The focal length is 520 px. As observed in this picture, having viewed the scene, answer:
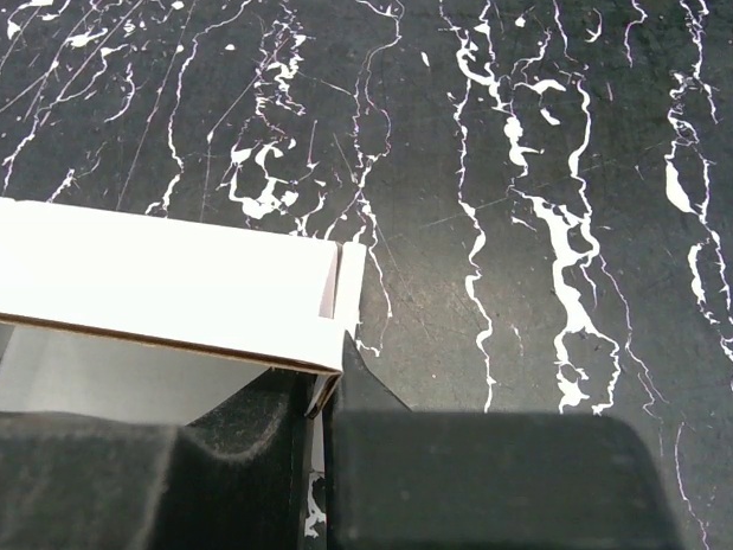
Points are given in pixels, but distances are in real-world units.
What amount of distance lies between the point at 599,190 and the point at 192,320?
0.193 m

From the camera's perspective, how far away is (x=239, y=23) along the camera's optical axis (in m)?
0.277

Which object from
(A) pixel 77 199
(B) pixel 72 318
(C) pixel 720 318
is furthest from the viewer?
(A) pixel 77 199

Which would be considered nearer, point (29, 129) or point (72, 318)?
point (72, 318)

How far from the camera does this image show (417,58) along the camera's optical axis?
0.265 m

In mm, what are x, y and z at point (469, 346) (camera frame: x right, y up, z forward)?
(39, -27, 195)

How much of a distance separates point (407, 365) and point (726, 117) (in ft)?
0.649

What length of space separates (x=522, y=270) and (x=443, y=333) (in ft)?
0.143

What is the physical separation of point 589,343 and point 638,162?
94mm

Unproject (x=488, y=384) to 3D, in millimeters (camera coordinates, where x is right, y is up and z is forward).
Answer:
(44, -40, 189)

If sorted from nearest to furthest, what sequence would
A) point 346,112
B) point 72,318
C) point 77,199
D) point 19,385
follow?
point 72,318 → point 19,385 → point 77,199 → point 346,112

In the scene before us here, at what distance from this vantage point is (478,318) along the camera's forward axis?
20.1 centimetres

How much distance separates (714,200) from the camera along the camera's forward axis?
0.744ft

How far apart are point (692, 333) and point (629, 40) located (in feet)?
0.534

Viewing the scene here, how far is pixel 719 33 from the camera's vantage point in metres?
0.275

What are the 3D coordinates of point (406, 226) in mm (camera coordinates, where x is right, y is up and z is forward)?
(17, 20, 219)

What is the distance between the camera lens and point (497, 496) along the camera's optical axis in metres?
0.031

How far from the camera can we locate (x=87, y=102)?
0.819 feet

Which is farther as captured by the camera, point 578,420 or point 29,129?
point 29,129

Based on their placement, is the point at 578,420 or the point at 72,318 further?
the point at 72,318

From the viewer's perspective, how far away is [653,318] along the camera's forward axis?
7.92 inches

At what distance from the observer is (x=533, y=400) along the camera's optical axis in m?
0.186

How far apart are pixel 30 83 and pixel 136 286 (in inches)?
8.39
